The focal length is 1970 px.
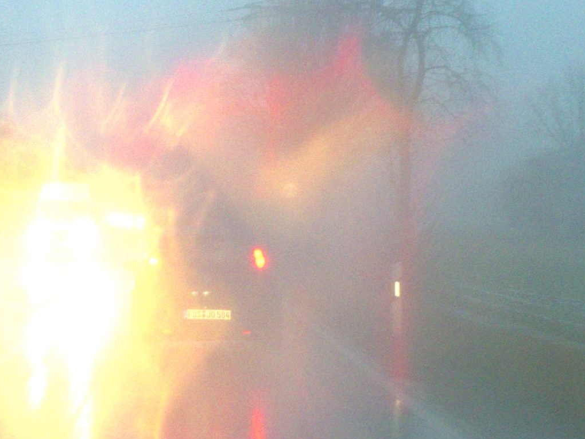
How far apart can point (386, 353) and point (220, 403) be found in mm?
4686

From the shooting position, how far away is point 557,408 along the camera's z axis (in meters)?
15.5

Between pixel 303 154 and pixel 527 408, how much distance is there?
4171 cm

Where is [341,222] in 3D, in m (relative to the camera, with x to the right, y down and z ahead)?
(1.44, 0.07, 57.68)

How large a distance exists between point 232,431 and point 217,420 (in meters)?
0.19

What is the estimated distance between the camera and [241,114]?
5736 centimetres

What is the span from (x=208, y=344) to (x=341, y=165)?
37.3 meters

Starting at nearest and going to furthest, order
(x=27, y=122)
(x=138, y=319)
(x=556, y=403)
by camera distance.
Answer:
1. (x=556, y=403)
2. (x=138, y=319)
3. (x=27, y=122)

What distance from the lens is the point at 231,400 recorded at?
20.3 metres

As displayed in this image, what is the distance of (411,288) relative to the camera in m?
24.6

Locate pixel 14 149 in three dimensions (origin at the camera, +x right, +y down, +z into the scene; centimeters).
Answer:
(-812, -203, 5715)

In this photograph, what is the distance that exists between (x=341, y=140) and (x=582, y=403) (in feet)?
137

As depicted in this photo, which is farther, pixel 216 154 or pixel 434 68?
pixel 216 154

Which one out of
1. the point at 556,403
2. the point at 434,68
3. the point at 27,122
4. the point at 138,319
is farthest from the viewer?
the point at 27,122

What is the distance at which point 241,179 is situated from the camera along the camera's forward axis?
57.4 meters

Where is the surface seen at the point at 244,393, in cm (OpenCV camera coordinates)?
(-49, 178, 2025)

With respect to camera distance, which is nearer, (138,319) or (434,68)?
(138,319)

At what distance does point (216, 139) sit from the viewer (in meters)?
57.2

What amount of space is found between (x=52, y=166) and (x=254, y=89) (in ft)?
20.7

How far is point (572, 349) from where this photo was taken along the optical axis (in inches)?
749

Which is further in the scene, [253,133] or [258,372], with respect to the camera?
[253,133]

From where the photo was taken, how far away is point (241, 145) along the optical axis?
188 feet

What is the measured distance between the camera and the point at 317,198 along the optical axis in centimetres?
5746
